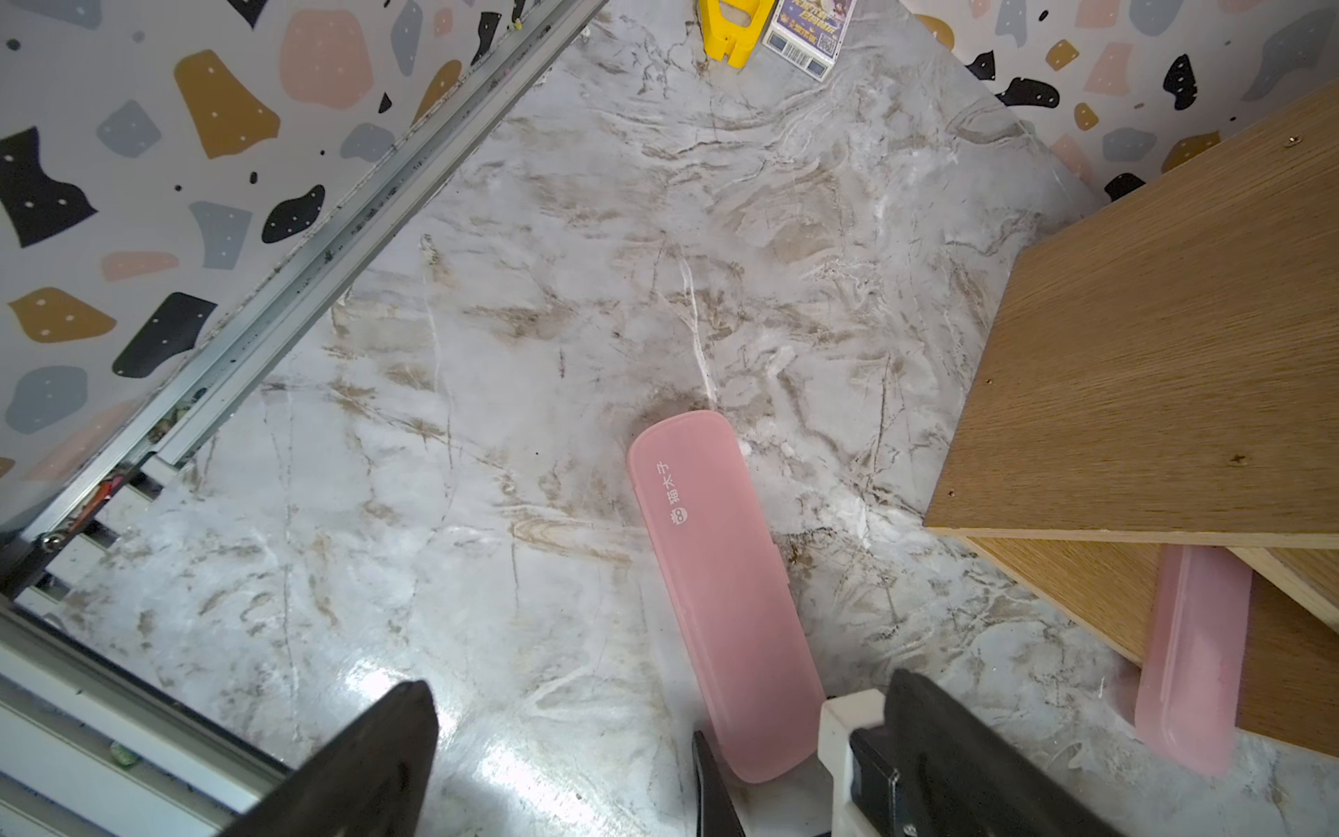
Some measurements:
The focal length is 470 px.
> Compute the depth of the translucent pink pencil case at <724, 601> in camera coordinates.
29 centimeters
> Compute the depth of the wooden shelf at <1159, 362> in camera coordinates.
26 centimeters
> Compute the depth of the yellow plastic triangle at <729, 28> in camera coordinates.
36 centimeters
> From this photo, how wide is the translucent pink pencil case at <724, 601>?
7 centimeters
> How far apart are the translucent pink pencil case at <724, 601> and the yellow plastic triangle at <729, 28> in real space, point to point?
40 centimeters
